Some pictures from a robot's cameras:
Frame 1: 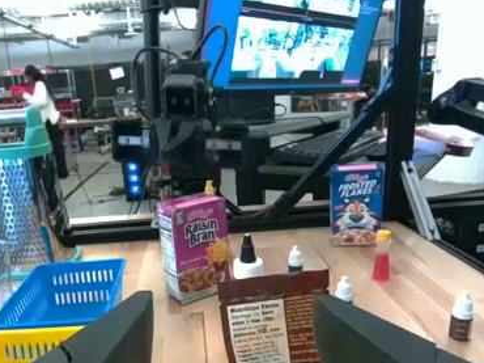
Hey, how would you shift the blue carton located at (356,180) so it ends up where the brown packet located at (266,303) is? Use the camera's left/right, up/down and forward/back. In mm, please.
Left: 221mm; down: 139mm; back: 418mm
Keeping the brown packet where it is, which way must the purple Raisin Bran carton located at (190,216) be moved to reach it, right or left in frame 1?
Right
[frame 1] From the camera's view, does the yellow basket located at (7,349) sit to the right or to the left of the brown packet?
Left
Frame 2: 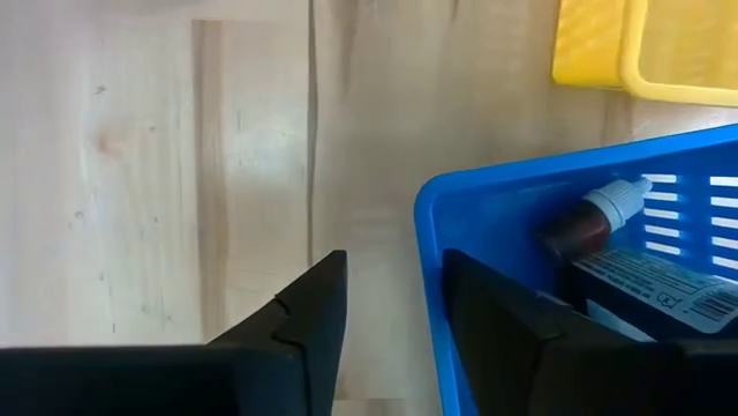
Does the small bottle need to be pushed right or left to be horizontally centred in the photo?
Left
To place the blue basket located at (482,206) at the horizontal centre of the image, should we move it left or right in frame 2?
Left
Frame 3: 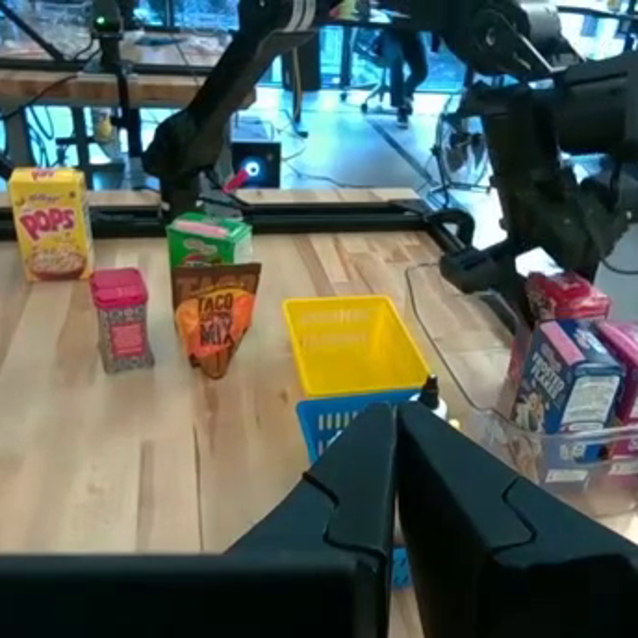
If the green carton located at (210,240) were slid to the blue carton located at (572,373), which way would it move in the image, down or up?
Down
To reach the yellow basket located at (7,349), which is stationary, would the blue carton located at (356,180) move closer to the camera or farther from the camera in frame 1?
Closer
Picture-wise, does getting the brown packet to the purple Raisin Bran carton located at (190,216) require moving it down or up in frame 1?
Up
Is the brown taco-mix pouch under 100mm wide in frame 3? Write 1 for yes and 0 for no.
1
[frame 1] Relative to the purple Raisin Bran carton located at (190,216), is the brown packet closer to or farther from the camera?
Closer
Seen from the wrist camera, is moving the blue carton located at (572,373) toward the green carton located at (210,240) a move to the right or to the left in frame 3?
Left
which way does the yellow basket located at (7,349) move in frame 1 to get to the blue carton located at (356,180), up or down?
Up
